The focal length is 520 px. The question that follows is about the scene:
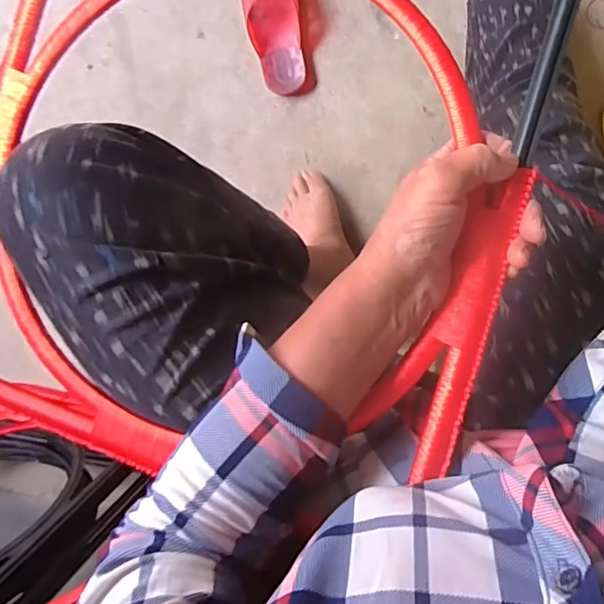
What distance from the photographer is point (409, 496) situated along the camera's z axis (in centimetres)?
30.9

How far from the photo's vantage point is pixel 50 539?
0.73 metres

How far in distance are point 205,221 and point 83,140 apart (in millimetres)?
103

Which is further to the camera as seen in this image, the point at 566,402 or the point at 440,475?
the point at 566,402

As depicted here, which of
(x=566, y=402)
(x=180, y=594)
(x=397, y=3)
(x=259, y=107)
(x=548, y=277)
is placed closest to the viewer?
(x=180, y=594)

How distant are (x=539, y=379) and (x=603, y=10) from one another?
0.60 metres

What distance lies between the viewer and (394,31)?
0.73 meters

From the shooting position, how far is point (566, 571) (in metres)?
0.25

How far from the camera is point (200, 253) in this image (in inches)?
16.13

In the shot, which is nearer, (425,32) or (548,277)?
(425,32)

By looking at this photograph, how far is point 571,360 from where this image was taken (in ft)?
1.25

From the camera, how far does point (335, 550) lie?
287 millimetres

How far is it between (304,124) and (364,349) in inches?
22.32

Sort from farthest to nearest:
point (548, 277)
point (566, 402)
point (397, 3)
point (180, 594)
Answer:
point (548, 277)
point (566, 402)
point (397, 3)
point (180, 594)

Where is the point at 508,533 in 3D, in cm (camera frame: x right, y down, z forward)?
(11.2, 12.1, 27.9)

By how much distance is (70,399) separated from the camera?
1.505ft

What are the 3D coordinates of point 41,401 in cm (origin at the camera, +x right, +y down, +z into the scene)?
(-20.0, 7.3, 46.3)

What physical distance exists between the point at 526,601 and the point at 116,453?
31.3cm

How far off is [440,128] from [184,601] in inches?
25.69

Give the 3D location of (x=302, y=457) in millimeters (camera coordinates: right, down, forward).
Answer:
(4, 90, 328)

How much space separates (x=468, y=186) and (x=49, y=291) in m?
0.31

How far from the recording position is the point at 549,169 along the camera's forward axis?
43.7cm

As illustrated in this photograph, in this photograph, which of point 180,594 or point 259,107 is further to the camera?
point 259,107
